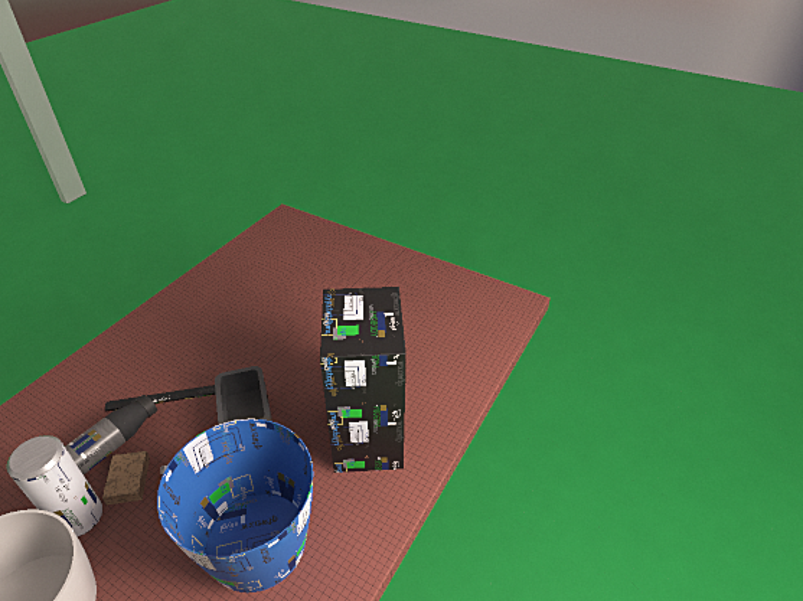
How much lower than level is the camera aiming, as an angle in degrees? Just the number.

41

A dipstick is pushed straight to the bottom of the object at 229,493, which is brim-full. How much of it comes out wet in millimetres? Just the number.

125

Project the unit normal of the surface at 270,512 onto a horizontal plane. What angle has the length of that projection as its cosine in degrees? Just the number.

90

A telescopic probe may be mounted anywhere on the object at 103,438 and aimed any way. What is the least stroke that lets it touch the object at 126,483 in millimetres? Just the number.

7

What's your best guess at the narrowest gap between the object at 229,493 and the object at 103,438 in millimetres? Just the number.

170

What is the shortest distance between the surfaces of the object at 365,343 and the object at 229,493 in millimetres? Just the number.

46

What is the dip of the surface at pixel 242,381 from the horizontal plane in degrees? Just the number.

90

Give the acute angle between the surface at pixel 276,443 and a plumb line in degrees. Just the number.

8

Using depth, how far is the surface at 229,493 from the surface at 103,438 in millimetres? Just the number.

188

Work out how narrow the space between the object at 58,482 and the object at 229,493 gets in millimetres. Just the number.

117

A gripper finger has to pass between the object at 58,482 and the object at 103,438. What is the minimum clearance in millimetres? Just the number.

14

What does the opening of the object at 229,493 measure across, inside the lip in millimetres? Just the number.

151

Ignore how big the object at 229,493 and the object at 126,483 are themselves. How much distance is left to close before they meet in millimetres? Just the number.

99

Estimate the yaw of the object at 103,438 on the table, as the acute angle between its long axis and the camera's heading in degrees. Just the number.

35

